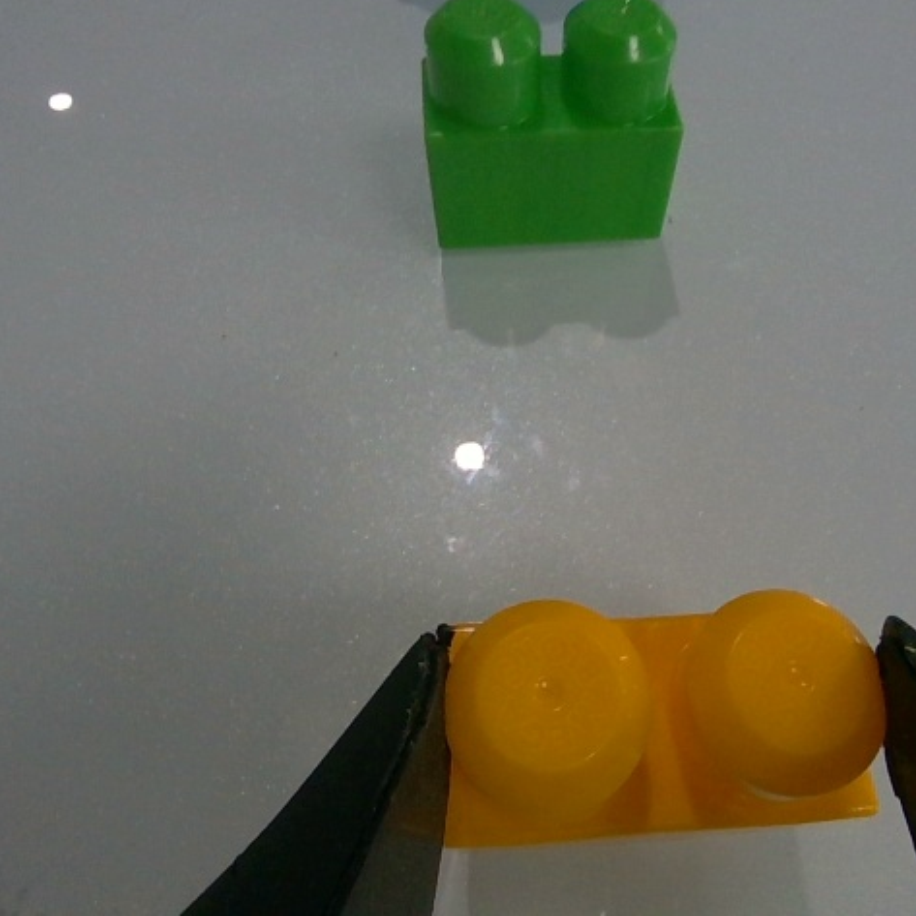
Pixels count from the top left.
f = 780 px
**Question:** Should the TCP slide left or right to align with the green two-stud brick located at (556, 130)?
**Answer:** left

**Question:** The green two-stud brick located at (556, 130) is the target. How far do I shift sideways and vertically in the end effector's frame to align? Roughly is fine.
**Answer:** left: 1 centimetre, then up: 5 centimetres

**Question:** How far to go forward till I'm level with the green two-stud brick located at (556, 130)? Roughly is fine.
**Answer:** 12 centimetres

